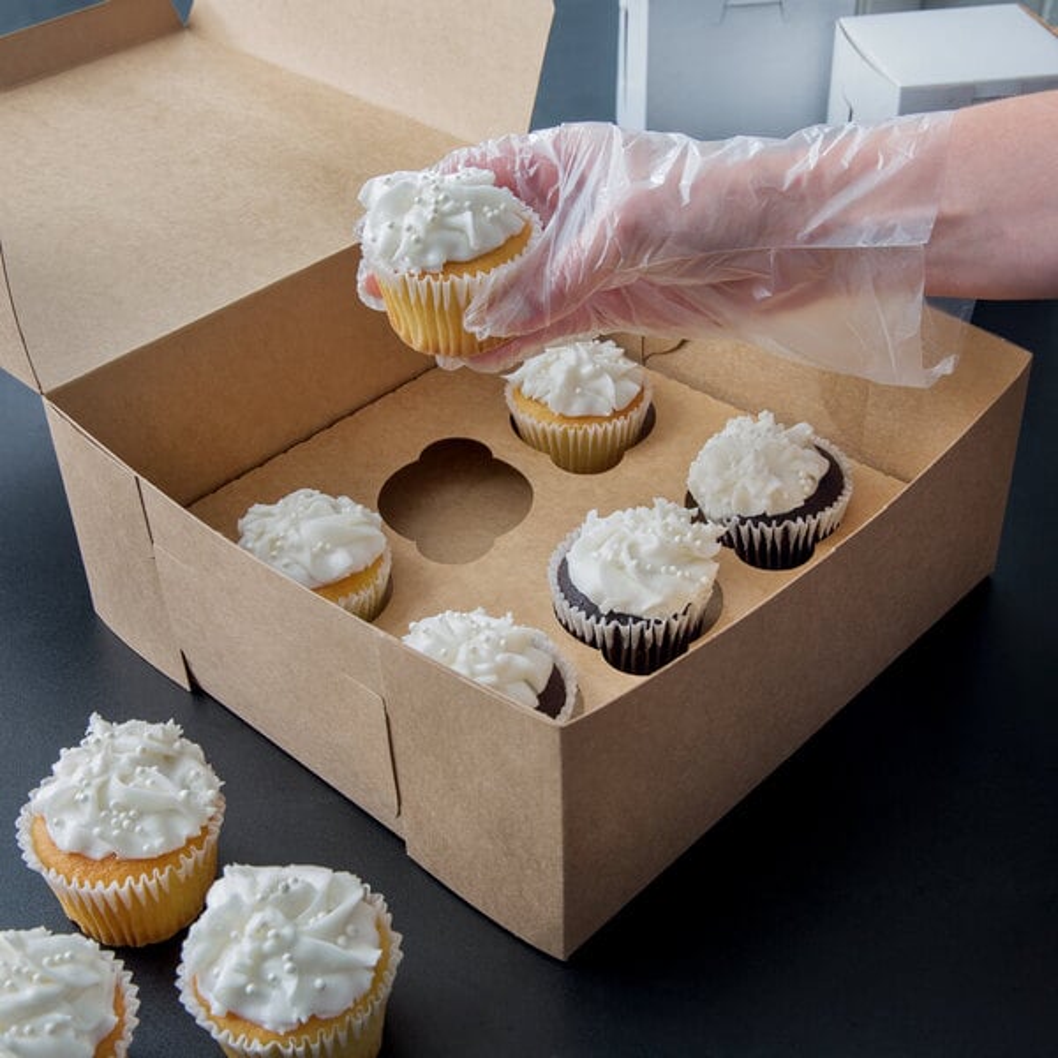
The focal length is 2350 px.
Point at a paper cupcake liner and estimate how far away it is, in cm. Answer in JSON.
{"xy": [332, 1032], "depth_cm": 76.1}
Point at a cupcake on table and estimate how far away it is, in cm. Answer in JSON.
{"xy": [126, 831], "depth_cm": 82.3}
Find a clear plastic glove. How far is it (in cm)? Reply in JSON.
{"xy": [723, 240], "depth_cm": 90.1}
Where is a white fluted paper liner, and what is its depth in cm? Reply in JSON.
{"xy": [133, 894], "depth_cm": 81.5}
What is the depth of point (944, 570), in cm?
92.2
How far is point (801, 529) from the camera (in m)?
0.971
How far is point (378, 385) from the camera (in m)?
1.065
